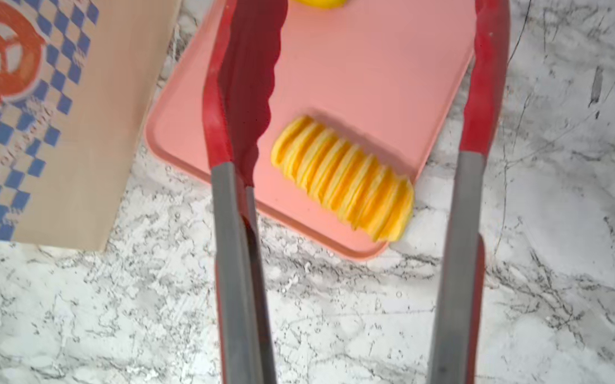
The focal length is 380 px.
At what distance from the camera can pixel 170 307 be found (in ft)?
1.21

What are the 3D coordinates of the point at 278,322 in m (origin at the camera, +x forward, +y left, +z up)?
(0.357, 0.026, -0.117)

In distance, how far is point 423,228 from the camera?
364mm

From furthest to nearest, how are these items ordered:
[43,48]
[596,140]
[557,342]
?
[596,140]
[557,342]
[43,48]

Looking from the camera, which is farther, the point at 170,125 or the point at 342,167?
the point at 170,125

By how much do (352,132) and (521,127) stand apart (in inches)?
7.04

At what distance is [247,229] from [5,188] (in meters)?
0.26

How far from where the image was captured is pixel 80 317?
1.231 ft

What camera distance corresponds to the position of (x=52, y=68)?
11.25 inches

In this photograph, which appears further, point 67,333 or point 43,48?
point 67,333

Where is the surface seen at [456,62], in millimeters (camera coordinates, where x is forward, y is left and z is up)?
(393, -160, 129)

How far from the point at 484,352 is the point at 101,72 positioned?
409 mm

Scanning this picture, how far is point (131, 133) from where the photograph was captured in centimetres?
39.3

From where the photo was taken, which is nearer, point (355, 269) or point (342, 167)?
point (342, 167)

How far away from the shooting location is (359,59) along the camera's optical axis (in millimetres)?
403

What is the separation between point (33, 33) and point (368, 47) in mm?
282

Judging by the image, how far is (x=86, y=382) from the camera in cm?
36.2

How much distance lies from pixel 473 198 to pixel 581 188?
0.36m

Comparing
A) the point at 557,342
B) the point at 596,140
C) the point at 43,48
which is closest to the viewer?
the point at 43,48

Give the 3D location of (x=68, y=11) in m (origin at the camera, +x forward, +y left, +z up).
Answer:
(0.292, 0.166, 0.119)

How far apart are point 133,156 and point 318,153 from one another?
0.19 m

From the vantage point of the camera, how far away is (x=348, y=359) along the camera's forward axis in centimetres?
34.5

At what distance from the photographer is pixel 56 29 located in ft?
0.93
